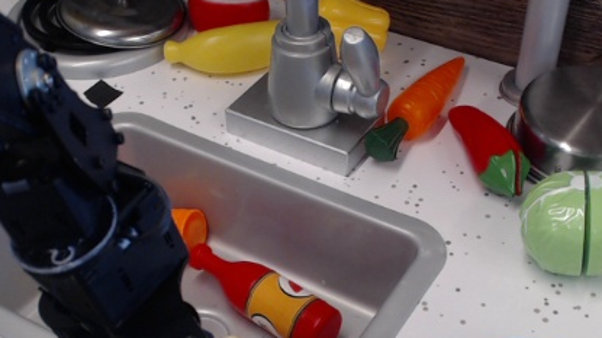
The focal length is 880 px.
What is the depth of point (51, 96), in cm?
26.8
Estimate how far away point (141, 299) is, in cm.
34.6
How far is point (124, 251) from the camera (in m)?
0.328
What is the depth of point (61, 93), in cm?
27.6
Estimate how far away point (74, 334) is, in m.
0.381
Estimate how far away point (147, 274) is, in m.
0.343
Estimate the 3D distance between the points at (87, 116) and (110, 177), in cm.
2.4
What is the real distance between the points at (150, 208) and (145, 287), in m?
0.034
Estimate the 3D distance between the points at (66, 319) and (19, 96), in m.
0.141
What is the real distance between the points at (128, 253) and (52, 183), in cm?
5.2
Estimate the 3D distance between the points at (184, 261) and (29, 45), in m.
0.116
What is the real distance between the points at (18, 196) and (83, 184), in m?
0.023
